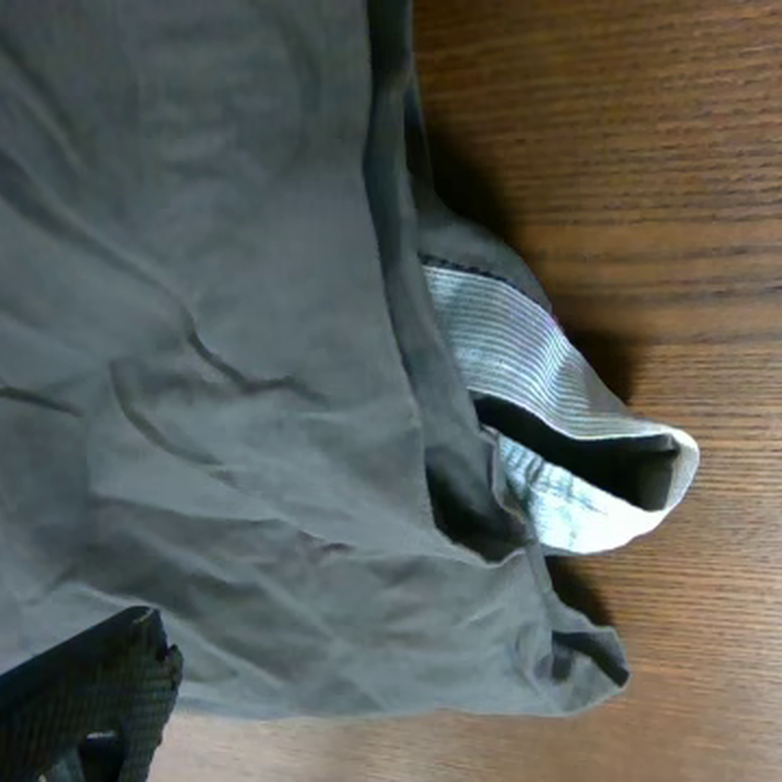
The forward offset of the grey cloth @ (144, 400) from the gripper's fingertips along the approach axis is 12 cm.
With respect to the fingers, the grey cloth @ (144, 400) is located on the left.
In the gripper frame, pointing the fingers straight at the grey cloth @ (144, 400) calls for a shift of 11 cm to the left and 2 cm down.
